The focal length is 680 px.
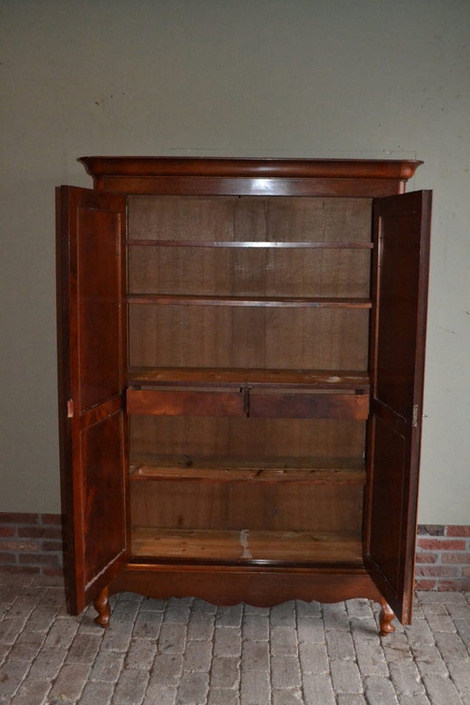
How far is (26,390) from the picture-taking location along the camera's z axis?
125 inches

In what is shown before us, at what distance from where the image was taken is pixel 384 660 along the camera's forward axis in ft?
8.68

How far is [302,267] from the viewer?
3029mm

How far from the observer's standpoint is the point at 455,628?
2879 mm

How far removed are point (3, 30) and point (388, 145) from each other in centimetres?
174

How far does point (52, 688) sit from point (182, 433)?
45.9 inches

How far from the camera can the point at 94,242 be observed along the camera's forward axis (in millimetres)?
2521

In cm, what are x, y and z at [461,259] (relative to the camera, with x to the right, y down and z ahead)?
(100, -41, 302)

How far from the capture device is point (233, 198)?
2988 mm

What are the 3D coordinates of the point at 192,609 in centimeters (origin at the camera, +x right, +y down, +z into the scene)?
(-19, 114, 302)

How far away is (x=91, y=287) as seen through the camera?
2508 mm

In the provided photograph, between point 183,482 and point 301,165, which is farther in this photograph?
point 183,482

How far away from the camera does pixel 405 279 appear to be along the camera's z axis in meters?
2.48

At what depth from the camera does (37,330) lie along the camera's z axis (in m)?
3.12

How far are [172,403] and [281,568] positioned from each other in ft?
2.75

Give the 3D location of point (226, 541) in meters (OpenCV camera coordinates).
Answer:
(-0.04, 0.85, 3.07)

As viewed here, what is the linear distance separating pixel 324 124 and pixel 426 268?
3.19 ft

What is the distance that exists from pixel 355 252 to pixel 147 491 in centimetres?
145

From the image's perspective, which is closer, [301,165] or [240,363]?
[301,165]

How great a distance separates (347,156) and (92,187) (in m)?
1.14

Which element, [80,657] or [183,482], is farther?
[183,482]
